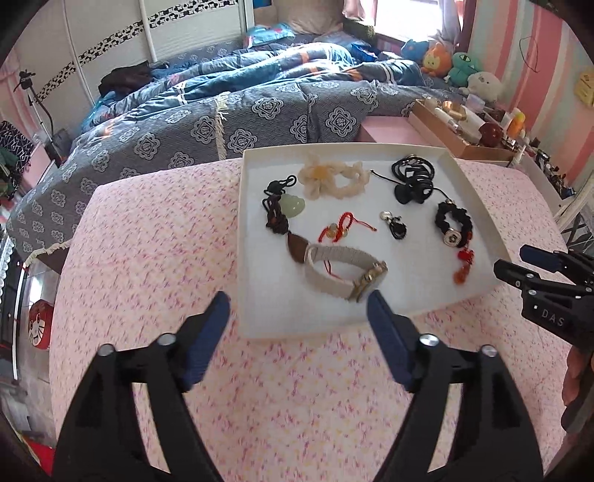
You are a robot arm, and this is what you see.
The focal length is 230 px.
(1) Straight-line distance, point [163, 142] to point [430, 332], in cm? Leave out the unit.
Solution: 68.0
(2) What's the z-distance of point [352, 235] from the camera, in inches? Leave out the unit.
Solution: 10.1
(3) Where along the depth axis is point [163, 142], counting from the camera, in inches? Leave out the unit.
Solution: 19.7
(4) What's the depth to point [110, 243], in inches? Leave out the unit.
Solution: 9.9
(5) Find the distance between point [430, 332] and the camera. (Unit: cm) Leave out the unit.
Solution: 19.3
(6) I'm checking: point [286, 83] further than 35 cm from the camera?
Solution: Yes
